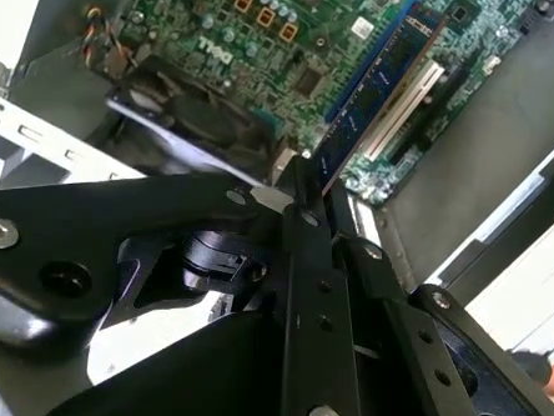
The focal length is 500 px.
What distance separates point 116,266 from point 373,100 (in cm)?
9.5

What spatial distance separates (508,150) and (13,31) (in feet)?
0.91

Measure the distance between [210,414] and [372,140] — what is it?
1.096 feet

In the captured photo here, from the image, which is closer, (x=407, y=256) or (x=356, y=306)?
(x=356, y=306)

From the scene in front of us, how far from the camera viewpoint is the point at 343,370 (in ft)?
0.24

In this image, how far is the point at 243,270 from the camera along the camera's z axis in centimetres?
11.1

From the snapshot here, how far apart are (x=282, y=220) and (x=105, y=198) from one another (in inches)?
1.76

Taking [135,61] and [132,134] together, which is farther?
[135,61]

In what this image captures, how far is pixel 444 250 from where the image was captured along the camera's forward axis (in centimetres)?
31.2

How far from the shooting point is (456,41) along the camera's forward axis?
35.1 cm

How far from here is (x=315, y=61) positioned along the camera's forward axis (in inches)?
14.23

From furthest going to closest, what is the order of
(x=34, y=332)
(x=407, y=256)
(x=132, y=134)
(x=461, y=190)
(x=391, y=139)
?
1. (x=391, y=139)
2. (x=407, y=256)
3. (x=461, y=190)
4. (x=132, y=134)
5. (x=34, y=332)

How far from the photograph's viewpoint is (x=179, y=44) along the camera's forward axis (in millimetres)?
357

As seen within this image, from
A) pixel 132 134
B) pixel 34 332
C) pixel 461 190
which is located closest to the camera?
pixel 34 332

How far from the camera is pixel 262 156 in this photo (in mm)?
288

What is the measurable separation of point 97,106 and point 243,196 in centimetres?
18.3

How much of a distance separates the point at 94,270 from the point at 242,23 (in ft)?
1.01

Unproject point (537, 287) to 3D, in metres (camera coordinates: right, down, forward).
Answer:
(0.257, 0.079, 0.478)

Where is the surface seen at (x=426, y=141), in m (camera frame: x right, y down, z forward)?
(0.118, -0.052, 0.388)

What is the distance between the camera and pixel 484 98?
0.36m

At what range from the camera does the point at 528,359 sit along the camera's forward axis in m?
0.52

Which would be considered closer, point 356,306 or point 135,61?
point 356,306

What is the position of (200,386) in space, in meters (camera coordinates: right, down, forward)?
(-0.011, 0.025, 0.070)
